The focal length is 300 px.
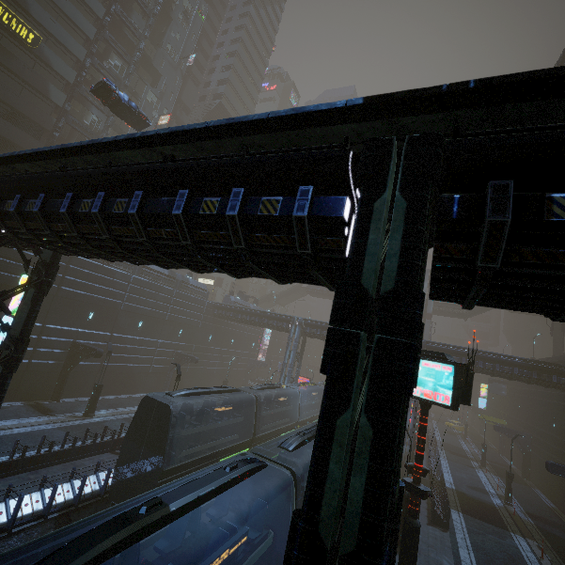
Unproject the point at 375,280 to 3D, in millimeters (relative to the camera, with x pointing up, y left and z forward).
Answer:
(29, -1312, 4220)

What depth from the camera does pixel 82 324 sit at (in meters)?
27.0

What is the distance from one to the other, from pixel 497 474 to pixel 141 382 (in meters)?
41.0

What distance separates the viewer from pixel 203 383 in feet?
140

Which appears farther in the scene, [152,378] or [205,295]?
[205,295]

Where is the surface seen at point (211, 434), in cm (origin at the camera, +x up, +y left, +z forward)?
(-1027, 481, 2057)

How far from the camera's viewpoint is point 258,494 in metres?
10.1

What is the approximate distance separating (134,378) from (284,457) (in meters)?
25.3

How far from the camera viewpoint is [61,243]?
8.96 m

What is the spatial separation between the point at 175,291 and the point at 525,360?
118 ft

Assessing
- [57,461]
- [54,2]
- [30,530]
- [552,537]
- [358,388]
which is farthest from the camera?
[54,2]

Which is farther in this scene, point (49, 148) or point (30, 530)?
point (30, 530)

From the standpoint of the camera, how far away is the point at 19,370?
23.1m

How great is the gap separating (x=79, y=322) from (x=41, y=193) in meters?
21.8

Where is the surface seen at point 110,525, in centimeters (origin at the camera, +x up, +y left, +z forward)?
(-410, 291, 520)

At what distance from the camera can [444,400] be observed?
10085 millimetres

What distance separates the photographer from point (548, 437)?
30.6m

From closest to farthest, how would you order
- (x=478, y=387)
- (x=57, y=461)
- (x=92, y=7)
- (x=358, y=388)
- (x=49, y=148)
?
(x=358, y=388)
(x=49, y=148)
(x=57, y=461)
(x=92, y=7)
(x=478, y=387)

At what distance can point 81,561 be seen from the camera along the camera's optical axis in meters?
4.51

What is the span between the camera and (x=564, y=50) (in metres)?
30.2

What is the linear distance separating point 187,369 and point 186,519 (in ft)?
111

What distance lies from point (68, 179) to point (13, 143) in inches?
1206

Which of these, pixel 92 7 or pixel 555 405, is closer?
pixel 555 405
